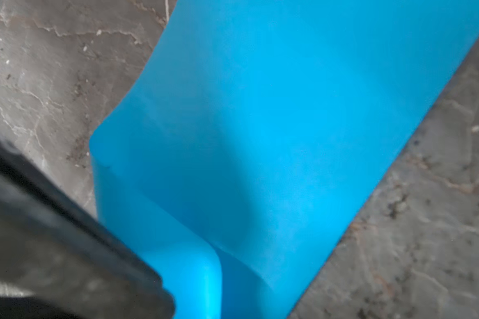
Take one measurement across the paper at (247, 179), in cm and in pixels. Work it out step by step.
Actual size ≈ 10.0 cm
Edges: (117, 107), (343, 233)
Apparent size = √((343 - 117)² + (233 - 107)²) = 259 px
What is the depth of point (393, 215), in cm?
8.5
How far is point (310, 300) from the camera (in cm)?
9.0
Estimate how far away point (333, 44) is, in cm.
9.3
